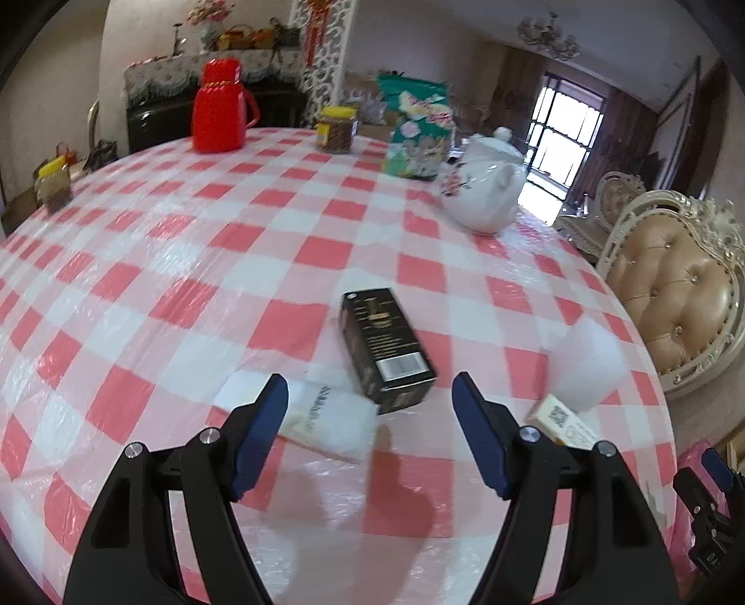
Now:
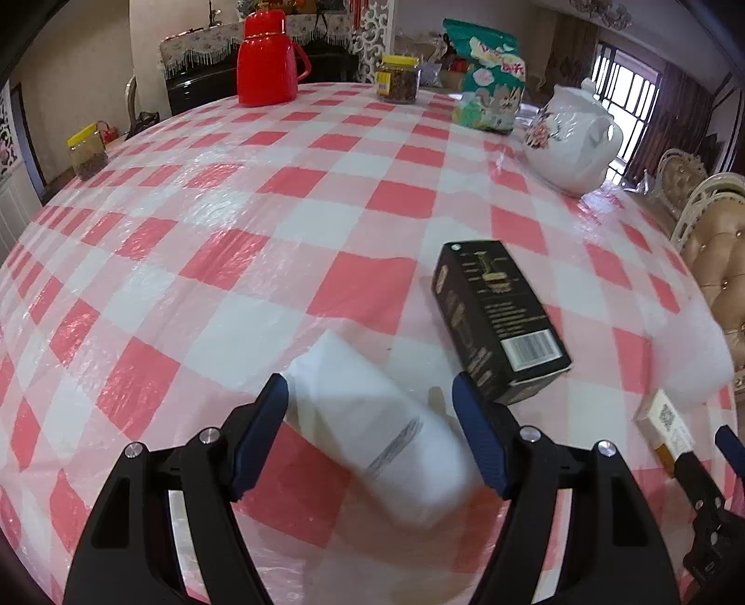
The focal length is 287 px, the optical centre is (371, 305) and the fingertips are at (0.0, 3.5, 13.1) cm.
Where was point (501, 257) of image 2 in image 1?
[387, 301]
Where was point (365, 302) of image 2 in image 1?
[289, 338]
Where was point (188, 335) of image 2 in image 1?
[160, 364]
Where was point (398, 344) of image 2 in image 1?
[312, 368]
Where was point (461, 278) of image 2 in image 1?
[353, 318]
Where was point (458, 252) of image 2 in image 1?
[353, 299]
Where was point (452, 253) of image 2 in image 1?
[348, 301]
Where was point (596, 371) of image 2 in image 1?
[485, 383]
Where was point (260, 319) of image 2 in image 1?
[213, 352]
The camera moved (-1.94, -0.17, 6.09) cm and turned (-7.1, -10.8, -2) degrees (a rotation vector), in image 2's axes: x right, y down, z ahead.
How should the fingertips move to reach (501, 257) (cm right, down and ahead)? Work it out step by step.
Same point in image 1: (387, 301)
Lens distortion: too large to triangulate
Estimated depth ≈ 14.5 cm
Right of the camera ≈ 7.1 cm
Down from the camera ≈ -2.7 cm
Offset = (right, down, depth) − fingertips = (7.1, -2.7, 14.5) − (0.0, 3.5, 13.1) = (7.1, -6.2, 1.4) cm
Between the fingers? no
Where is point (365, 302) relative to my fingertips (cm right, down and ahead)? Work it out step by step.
Same point in image 1: (289, 338)
Lens distortion: too large to triangulate
Estimated depth ≈ 17.2 cm
Right of the camera = (x − centre x) × depth ÷ focal length = (365 − 371) × 17.2 ÷ 287 = -0.4 cm
Down from the camera = (y − centre y) × depth ÷ focal length = (302 − 305) × 17.2 ÷ 287 = -0.2 cm
Offset = (right, down, depth) − fingertips = (-0.4, -0.2, 17.2) − (0.0, 3.5, 13.1) = (-0.4, -3.7, 4.1) cm
Between the fingers? no
